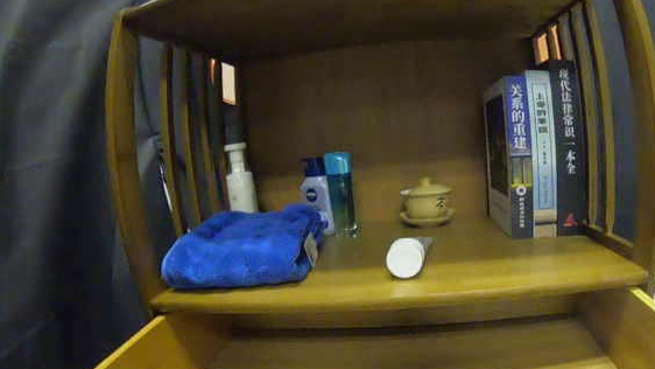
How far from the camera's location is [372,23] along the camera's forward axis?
0.571 m

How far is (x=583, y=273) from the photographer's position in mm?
312

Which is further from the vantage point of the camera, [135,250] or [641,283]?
[135,250]

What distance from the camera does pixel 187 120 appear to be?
1.789 ft

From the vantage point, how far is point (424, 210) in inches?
23.17

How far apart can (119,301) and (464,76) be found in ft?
3.646

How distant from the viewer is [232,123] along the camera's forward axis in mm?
694

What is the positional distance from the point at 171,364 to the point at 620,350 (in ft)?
1.727

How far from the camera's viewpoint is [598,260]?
33.7 cm

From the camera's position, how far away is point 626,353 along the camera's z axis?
26.8 centimetres

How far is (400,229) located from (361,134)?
0.710 feet

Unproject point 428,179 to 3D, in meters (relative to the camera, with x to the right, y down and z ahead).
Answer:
(0.161, -0.012, 0.603)

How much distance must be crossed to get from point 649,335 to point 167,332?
0.528 meters

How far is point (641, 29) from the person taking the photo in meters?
0.244

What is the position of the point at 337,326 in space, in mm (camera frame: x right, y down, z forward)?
(9, 230, 512)

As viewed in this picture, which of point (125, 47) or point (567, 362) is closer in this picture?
point (567, 362)

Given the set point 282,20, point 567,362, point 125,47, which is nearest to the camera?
point 567,362

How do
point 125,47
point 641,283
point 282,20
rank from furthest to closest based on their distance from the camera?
point 282,20 > point 125,47 > point 641,283

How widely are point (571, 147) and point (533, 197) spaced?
0.322 ft

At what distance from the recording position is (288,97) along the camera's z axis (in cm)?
72.5

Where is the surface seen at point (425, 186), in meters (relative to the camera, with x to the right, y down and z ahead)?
(0.156, 0.001, 0.599)

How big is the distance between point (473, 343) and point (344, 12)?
560mm

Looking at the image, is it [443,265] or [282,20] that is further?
[282,20]
